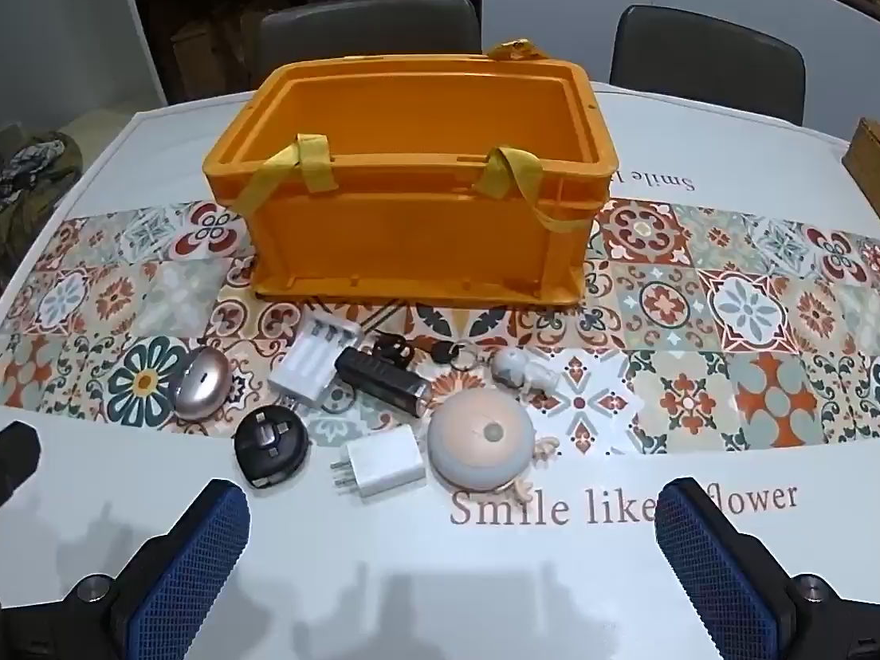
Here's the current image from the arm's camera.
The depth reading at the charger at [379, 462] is 12.5 inches.
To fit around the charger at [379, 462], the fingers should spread 1.5 inches.
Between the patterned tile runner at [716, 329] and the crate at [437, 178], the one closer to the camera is the crate.
